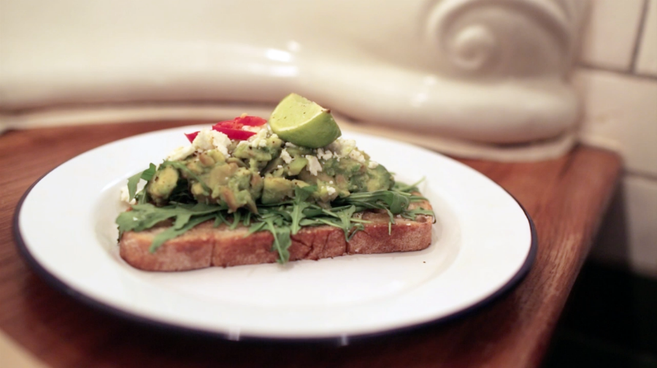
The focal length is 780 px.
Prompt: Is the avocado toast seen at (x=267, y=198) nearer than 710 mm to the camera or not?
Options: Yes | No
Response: Yes

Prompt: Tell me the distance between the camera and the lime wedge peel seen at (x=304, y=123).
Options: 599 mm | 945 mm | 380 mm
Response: 380 mm

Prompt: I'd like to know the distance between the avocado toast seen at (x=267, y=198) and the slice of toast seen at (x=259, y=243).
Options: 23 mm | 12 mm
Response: 23 mm

